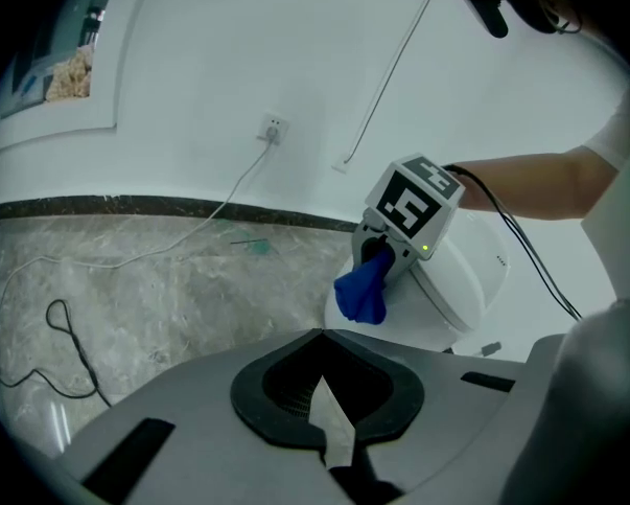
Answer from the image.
<question>Compare the surface at (352, 311) with the surface at (296, 244): which one is closer to the camera?</question>
<answer>surface at (352, 311)</answer>
<question>distance camera the wall socket at (275, 122)
Answer in centimetres. Digits only.</question>
<answer>42.2</answer>
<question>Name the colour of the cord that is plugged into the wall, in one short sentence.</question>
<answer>The cord plugged into the wall is white.</answer>
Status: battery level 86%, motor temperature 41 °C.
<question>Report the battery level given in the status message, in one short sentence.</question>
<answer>The battery level is 86%.</answer>
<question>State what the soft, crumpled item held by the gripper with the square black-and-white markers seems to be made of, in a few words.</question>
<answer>Fabric or cloth</answer>
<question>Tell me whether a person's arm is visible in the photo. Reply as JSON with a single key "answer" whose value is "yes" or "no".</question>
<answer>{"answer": "yes"}</answer>
<question>From the camera, how far is the surface at (187, 316), in centimetres? Digits only.</question>
<answer>35.7</answer>
